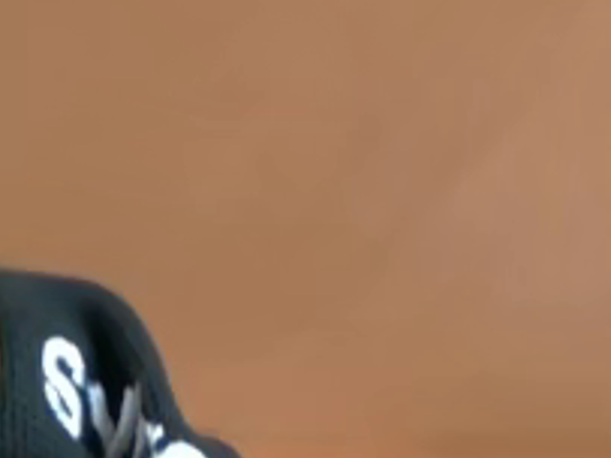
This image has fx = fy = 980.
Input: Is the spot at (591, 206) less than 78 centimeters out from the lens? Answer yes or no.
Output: Yes
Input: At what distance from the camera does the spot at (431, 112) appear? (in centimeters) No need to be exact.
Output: 47
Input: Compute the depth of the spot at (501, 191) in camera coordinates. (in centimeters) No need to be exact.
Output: 55
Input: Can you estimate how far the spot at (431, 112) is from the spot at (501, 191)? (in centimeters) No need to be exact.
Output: 9
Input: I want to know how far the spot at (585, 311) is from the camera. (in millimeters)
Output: 701
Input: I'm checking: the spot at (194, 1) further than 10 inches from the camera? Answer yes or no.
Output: Yes
